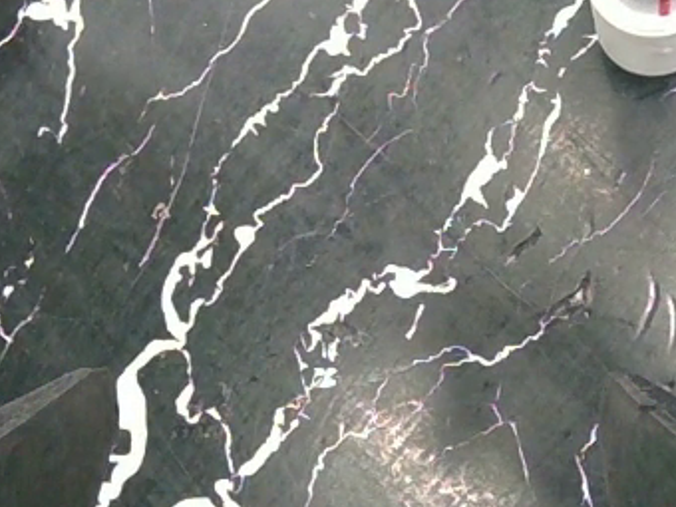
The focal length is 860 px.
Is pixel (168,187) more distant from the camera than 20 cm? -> Yes.
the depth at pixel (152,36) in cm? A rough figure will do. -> 30 cm.
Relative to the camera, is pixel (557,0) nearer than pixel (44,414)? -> No.
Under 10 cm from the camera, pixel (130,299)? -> No.
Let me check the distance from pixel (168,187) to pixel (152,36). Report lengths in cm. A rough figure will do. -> 5 cm.
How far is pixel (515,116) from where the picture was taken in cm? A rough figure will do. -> 26 cm.
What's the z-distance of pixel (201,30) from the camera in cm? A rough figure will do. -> 30 cm.
